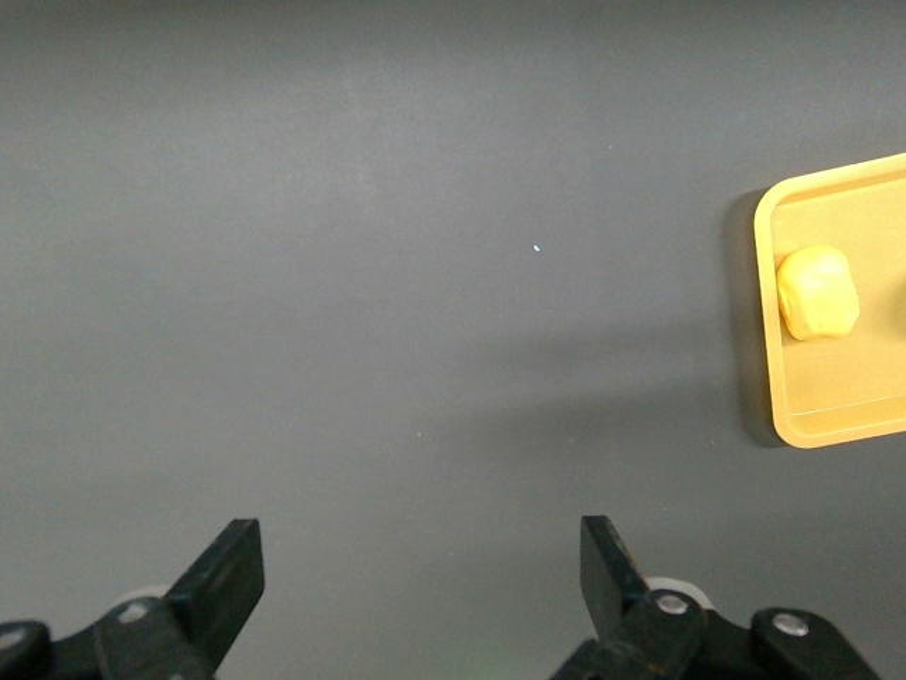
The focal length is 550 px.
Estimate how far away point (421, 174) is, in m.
0.520
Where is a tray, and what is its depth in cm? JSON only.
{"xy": [838, 390], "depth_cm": 55.1}
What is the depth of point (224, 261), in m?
0.543
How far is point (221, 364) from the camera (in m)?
0.566
